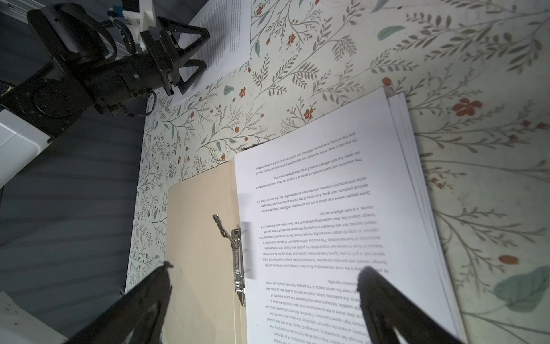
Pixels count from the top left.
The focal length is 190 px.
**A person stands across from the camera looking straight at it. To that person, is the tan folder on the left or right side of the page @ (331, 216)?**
Right.

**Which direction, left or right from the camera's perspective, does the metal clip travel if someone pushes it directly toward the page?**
Right.

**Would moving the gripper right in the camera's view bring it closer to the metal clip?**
No.

